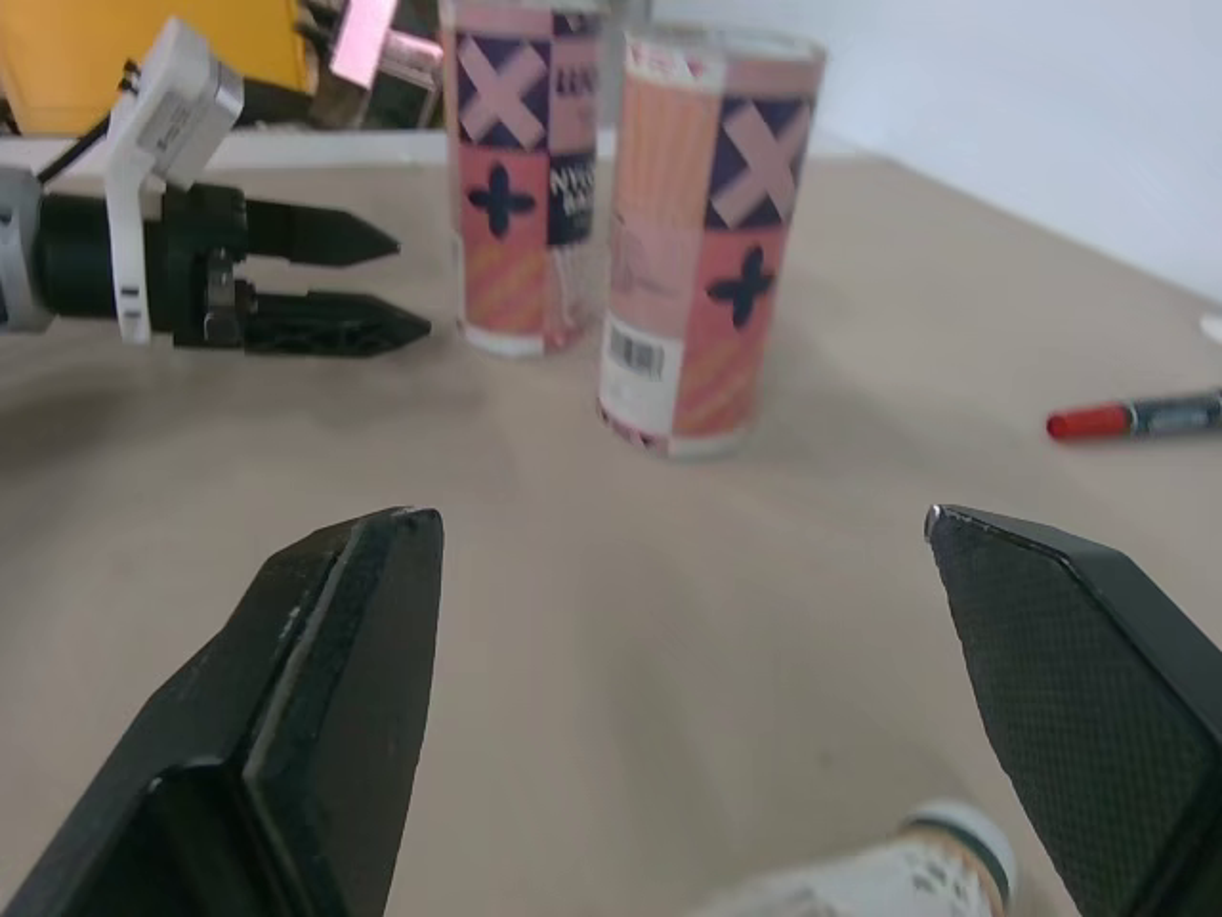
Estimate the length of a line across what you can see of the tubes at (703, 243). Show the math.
Real span ≈ 6.1 cm
Opposite edges: (610, 235), (783, 250)
Span in the image = √((783 − 610)² + (250 − 235)²) = 174 px
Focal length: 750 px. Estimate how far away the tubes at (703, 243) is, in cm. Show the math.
Distance = focal length × real span ÷ span in the image = 750 × 6.1 ÷ 174 = 26.3 cm
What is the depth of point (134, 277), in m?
0.28
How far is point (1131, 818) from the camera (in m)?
0.06
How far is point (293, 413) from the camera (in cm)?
30.6
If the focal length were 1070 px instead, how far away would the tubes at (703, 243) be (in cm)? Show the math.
Distance = focal length × real span ÷ span in the image = 1070 × 6.1 ÷ 174 = 37.5 cm
